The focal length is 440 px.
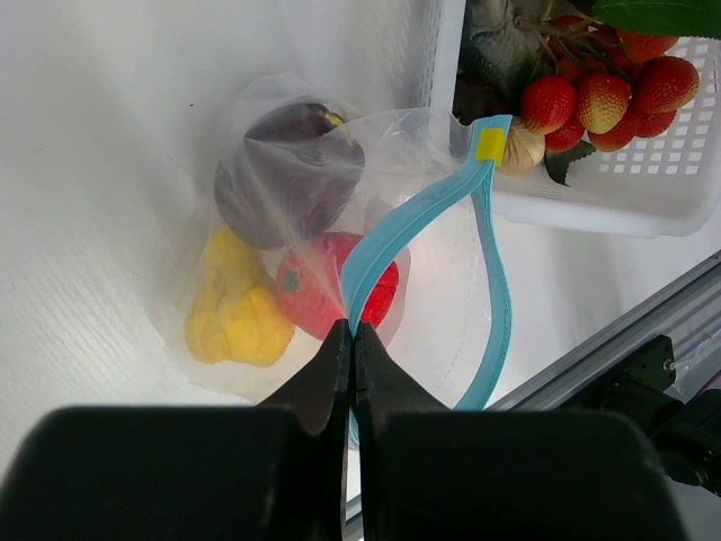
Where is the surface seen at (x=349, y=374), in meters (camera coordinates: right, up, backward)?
(-0.003, -0.023, -0.100)

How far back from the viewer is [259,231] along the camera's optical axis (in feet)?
0.85

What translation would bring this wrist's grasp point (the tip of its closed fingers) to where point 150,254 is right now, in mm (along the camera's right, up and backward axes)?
(-139, 33, -142)

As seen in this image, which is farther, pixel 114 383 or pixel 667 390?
pixel 667 390

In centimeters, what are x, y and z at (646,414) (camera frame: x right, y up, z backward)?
(28.5, -14.0, -43.7)

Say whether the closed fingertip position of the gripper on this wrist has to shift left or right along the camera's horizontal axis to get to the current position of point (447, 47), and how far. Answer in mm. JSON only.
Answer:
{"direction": "right", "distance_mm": 48}

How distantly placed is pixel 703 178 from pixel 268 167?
1.118ft

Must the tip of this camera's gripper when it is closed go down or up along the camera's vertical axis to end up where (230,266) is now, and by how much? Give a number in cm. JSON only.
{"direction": "up", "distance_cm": 2.4}

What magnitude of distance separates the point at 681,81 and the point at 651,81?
17 millimetres

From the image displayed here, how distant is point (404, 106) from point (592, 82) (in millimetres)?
131

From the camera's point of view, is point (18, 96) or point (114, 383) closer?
point (18, 96)

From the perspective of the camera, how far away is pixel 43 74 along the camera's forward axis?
9.86 inches

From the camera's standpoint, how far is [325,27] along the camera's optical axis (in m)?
0.30

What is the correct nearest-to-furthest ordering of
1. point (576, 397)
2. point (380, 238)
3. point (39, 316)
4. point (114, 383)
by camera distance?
point (380, 238)
point (39, 316)
point (114, 383)
point (576, 397)

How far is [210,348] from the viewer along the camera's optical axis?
258 mm

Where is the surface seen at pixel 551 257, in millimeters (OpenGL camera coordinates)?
(184, 17, -425)

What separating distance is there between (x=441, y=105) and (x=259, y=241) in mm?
131

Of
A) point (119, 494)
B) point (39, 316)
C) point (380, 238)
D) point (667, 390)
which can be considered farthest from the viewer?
point (667, 390)

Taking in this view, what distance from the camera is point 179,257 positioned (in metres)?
0.30

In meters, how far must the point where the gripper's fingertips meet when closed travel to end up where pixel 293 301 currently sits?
0.10

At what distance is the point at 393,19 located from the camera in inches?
12.64

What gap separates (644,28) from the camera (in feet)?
0.87

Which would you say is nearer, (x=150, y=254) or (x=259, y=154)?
(x=259, y=154)

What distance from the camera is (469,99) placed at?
303 mm

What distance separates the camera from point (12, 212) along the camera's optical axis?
0.26 metres

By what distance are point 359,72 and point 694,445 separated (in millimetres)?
421

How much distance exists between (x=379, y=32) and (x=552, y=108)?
136 millimetres
